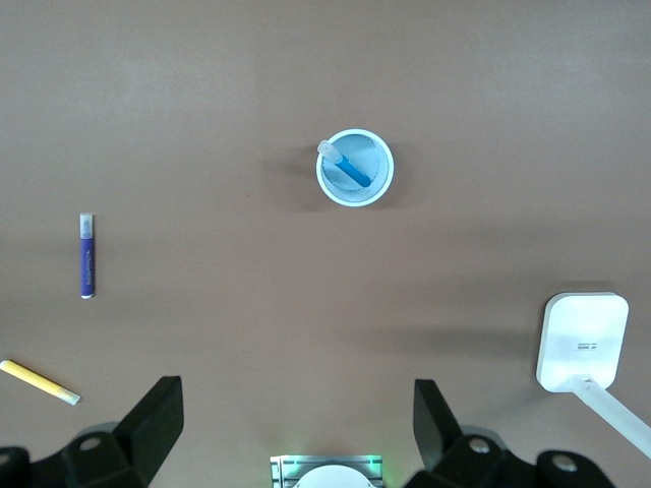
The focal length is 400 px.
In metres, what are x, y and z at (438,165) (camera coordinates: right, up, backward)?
(0.156, 0.113, -0.552)

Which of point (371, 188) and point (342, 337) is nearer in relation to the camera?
point (371, 188)

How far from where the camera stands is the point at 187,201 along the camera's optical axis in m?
0.57

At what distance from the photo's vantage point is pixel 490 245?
58.1 cm

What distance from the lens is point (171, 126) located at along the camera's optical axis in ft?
1.78

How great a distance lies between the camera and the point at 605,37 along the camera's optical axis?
50.7 cm

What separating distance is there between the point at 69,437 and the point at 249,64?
0.69m

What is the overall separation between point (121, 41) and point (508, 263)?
0.62 meters

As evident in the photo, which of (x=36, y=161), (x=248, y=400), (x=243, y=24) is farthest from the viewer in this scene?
(x=248, y=400)

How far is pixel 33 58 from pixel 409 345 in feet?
2.21

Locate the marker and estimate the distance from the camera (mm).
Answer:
(349, 168), 510 mm

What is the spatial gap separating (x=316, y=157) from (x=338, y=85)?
9.8 cm

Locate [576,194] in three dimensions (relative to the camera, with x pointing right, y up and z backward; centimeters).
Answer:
(35.7, 7.3, -56.1)

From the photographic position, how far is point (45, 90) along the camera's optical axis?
53.2 cm

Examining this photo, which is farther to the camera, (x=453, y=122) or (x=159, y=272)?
(x=159, y=272)

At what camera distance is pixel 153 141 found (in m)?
0.55

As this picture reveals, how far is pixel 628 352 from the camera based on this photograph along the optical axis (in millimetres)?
625

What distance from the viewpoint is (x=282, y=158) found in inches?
21.73
